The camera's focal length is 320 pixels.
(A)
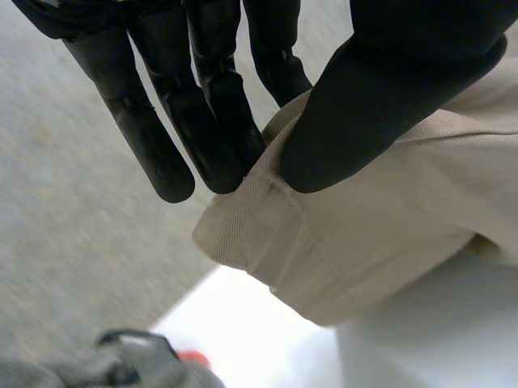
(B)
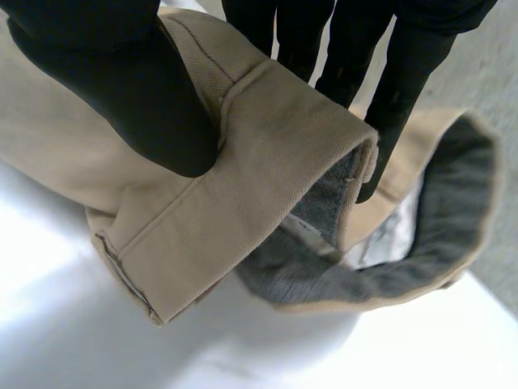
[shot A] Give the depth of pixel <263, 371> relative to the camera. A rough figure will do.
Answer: about 306 mm
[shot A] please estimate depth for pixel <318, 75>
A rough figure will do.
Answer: about 738 mm
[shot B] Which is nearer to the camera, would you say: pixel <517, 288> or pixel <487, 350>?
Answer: pixel <487, 350>
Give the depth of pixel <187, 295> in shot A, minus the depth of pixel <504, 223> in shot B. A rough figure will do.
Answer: 146 mm
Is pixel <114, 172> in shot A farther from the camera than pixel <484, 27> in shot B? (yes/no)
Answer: yes
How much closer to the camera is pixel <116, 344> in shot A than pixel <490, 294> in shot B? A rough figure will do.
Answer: 124 mm
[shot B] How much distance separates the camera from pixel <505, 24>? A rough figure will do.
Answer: about 464 mm
